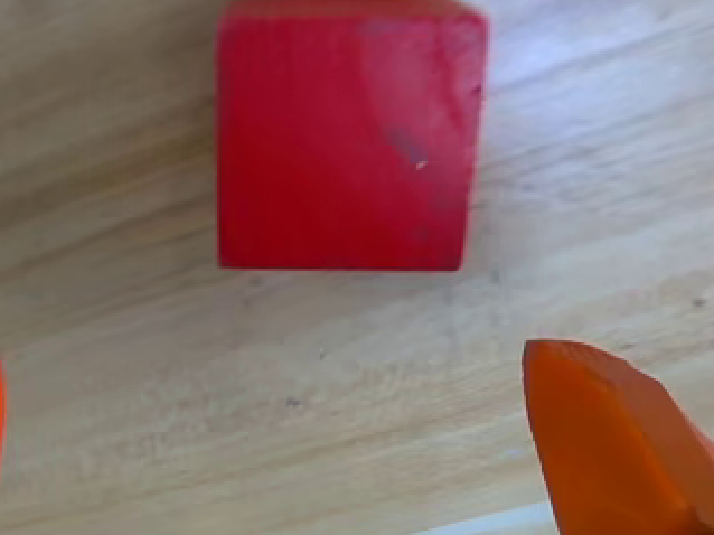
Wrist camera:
Query: what depth is the surface at (68, 16) at
A: 16.6 cm
B: 28.8 cm
Result: A
Query: what depth is the surface at (39, 480) at
A: 12.7 cm
B: 20.4 cm
C: 32.8 cm
Result: B
Query: what depth is the surface at (236, 520) at
A: 30.2 cm
B: 14.8 cm
C: 21.1 cm
D: 43.2 cm
Result: C
